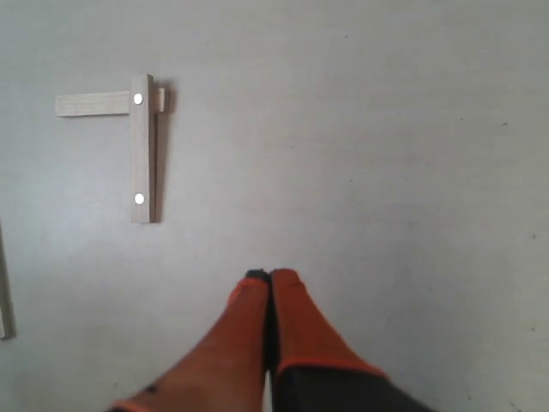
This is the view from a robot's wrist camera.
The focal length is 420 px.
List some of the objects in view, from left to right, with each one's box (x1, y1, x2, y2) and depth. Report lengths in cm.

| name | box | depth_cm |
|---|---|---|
| wooden stick | [56, 88, 166, 117] | 32.8 |
| wooden stick | [130, 75, 156, 223] | 31.0 |

